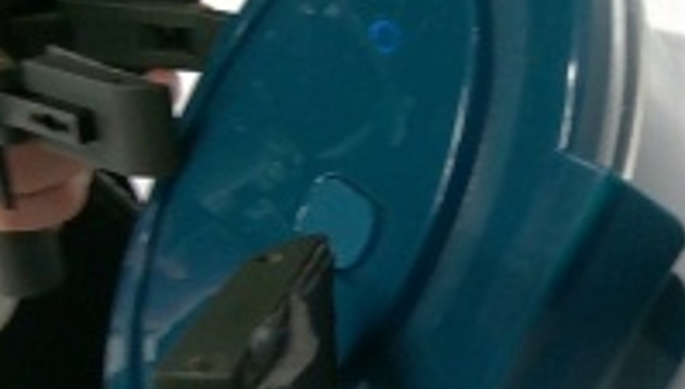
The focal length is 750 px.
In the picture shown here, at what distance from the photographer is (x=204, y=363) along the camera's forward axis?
70 millimetres

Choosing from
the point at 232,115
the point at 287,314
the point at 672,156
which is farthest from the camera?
the point at 232,115

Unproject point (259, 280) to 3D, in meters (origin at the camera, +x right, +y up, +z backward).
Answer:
(-0.009, -0.010, -0.086)

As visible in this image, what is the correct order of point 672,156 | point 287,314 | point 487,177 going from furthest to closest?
1. point 672,156
2. point 487,177
3. point 287,314

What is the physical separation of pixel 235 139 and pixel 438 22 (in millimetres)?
84

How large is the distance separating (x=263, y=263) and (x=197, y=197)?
0.096 m

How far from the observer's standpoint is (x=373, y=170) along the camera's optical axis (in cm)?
12.4

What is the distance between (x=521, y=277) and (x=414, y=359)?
0.021m

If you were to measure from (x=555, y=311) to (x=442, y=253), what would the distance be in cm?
2.2

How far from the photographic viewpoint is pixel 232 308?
0.262ft

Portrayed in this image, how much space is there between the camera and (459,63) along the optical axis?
9.3 cm

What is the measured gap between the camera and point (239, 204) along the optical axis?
0.166m

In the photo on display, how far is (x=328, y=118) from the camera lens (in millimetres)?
145

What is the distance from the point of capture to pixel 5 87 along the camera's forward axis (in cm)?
20.4

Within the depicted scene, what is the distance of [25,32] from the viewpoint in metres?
0.252

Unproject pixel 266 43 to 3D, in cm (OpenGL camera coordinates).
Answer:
(-1.7, 3.5, -18.4)

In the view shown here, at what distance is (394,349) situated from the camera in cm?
8.6

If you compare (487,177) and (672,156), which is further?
(672,156)

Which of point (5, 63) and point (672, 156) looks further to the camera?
point (5, 63)

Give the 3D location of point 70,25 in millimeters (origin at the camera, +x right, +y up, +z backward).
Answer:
(-83, 52, -258)

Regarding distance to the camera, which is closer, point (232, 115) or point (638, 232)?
point (638, 232)

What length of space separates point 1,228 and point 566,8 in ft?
0.758
